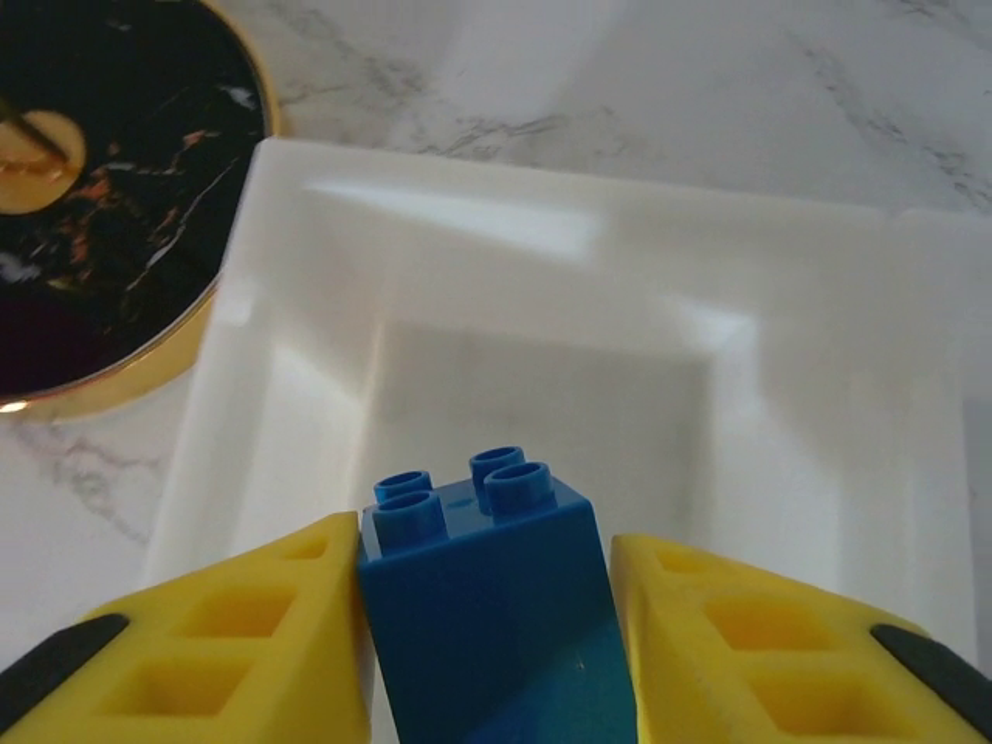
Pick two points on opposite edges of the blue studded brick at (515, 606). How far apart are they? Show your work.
Real size: about 3.2 cm
Edges: (372, 637), (609, 587)
Apparent size = sqrt((609 - 372)^2 + (637 - 587)^2) = 242 px
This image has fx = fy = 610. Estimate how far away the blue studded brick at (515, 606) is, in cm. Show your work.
Depth = focal length * real size / apparent size = 610 * 3.2 / 242 = 8.1 cm
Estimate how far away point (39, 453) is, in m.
0.184
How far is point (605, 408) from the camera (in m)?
0.179
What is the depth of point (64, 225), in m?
0.180
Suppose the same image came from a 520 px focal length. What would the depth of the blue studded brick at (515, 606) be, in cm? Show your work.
Depth = focal length * real size / apparent size = 520 * 3.2 / 242 = 6.9 cm
